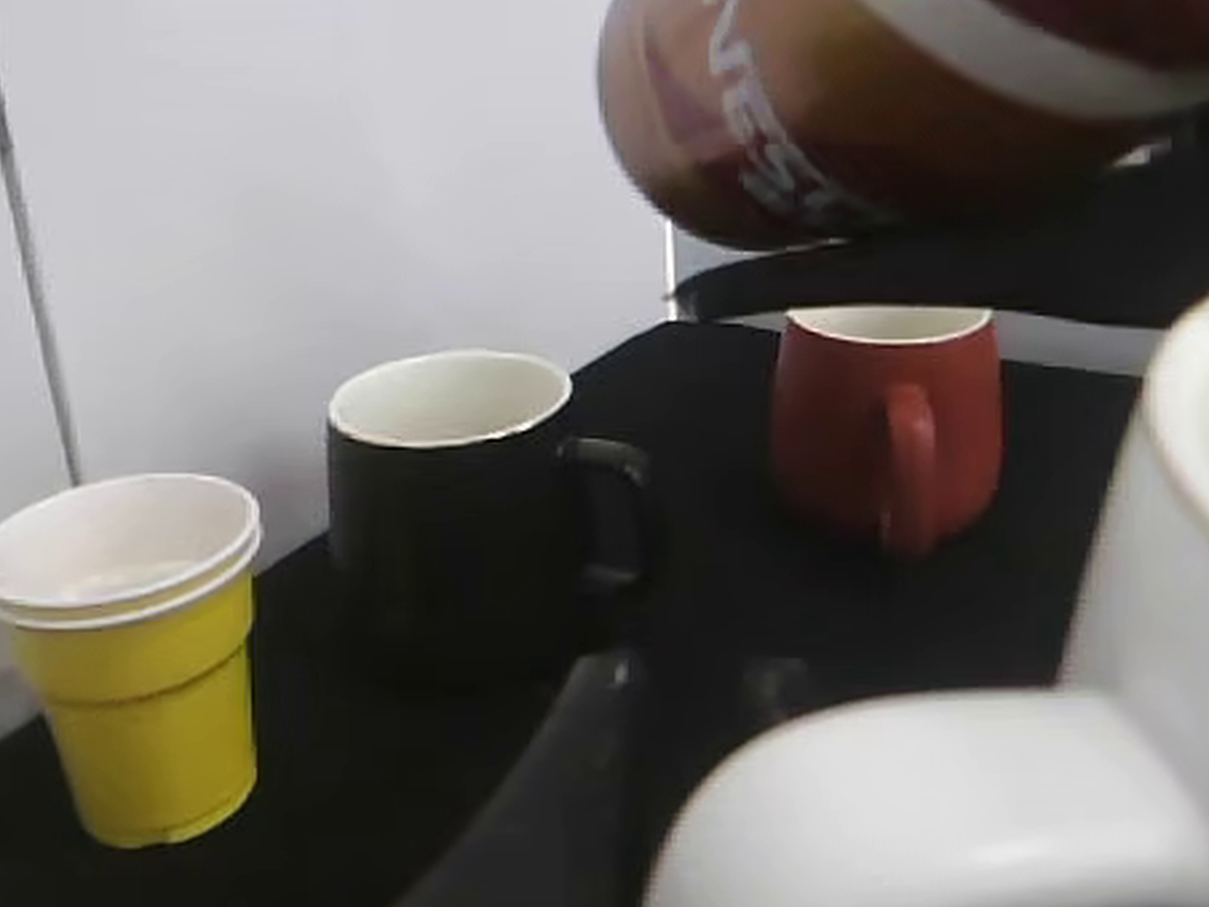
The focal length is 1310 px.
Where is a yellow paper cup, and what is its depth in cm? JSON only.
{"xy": [121, 662], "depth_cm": 34.0}
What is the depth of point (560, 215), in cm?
66.6
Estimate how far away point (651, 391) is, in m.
0.655
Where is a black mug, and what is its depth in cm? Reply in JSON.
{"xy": [461, 498], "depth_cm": 41.3}
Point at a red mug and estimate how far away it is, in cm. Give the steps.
Position in the image: (889, 416)
Edges: (771, 430), (1004, 430)
Size in the image = 1004 - 771 = 233 px
True size ≈ 9.1 cm
Distance from the camera = focal length · true size / size in the image = 1310 · 9.1 / 233 = 51.2 cm
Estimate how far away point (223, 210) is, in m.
0.468
